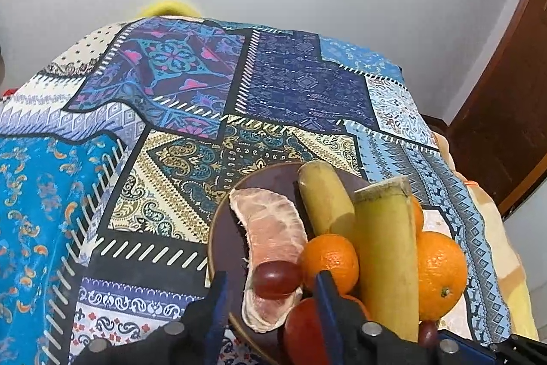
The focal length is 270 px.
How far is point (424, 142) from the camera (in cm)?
37.1
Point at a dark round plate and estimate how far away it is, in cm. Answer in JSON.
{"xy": [230, 235], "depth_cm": 17.0}
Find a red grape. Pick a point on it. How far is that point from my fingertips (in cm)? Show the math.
Where the fingertips would meet: at (274, 280), depth ≈ 13.1 cm
Red grape: at (277, 278), depth ≈ 13.8 cm
Ahead = object depth - fingertip depth = 13.8 - 13.1 = 0.7 cm
Right of the fingertips ≈ 0.2 cm
Down from the fingertips ≈ 0.1 cm
Total distance = √(ahead² + right² + down²) = √(0.7² + 0.2² + 0.1²) = 0.7 cm
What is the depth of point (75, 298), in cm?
12.6
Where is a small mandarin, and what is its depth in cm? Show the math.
Location: (329, 260)
Edges: (302, 258), (359, 268)
Size in the image = √((359 - 302)² + (268 - 258)²) = 58 px
Physical size ≈ 3.2 cm
Depth = focal length · physical size / size in the image = 270 · 3.2 / 58 = 14.9 cm
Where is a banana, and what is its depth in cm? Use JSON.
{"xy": [326, 201], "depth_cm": 19.2}
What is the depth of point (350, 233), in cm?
17.2
